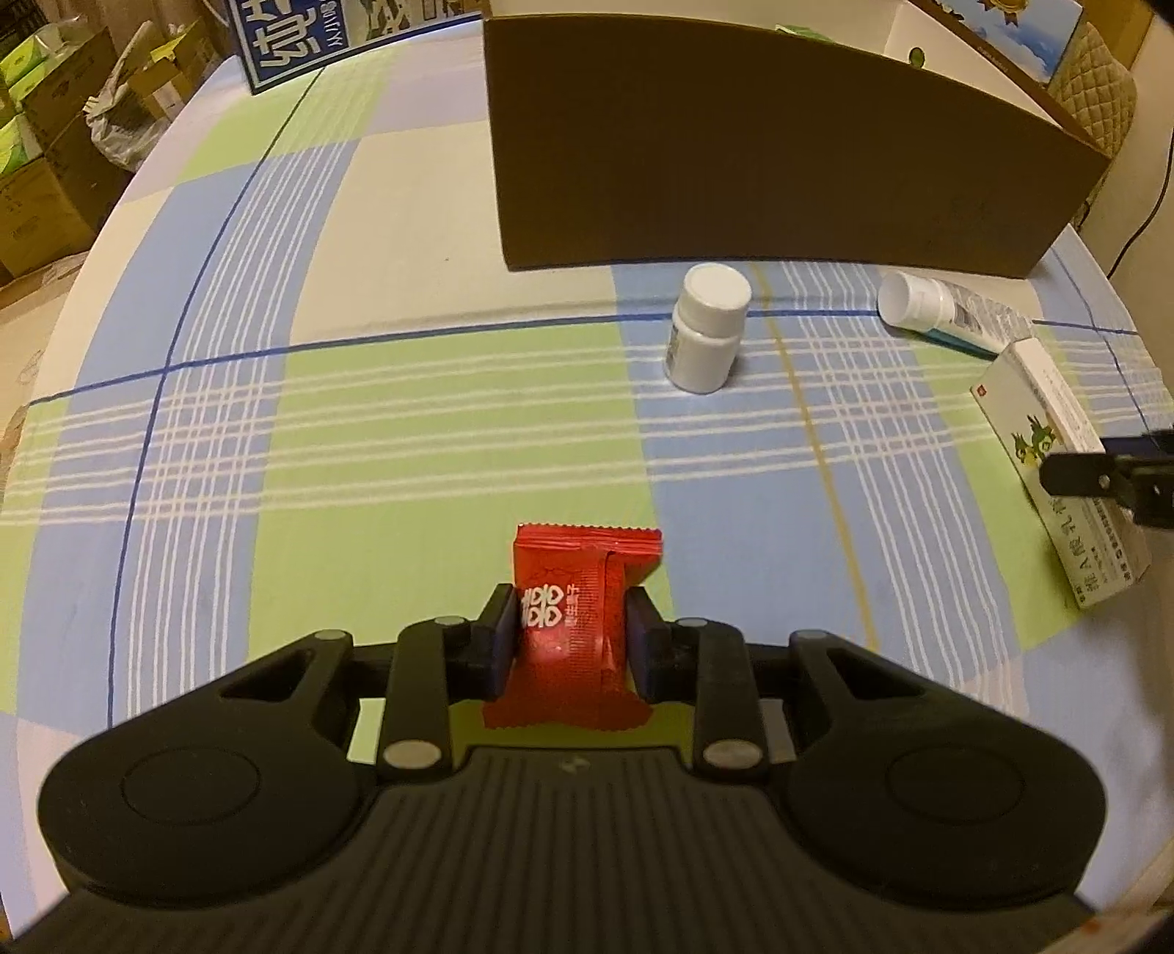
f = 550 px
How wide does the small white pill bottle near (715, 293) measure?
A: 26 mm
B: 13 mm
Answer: A
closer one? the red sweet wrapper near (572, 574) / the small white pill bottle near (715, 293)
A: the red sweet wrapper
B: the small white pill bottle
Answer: A
